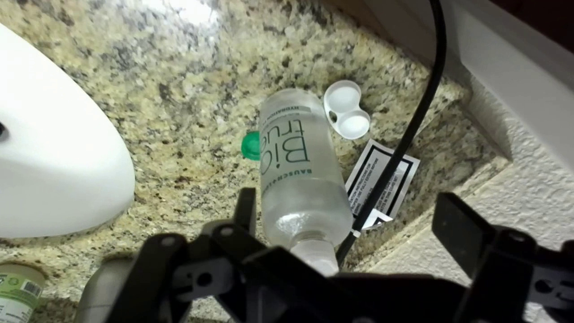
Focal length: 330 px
Input: Assess if the spot at pixel column 560, row 280 is at a larger distance from the camera than the spot at pixel column 40, row 169.
Output: no
Input: What depth does the camera see the spot at pixel column 34, row 164 at?
Output: 33.2 centimeters
Input: Estimate the camera's range to the spot at pixel column 172, row 221.
Output: 41.5 centimeters
Input: Measure the spot at pixel column 40, row 169 to the spot at pixel column 402, row 180, straight line.
Output: 35.9 centimeters
Input: Please determine how far apart the spot at pixel column 560, row 280 and the spot at pixel column 385, row 133 are.
Output: 21.9 centimeters
Input: Estimate the distance between the camera and the spot at pixel column 102, row 95.
Output: 28.2 centimeters
Input: At what distance from the camera does the spot at pixel column 402, row 180 appear?
Output: 29.8 centimeters
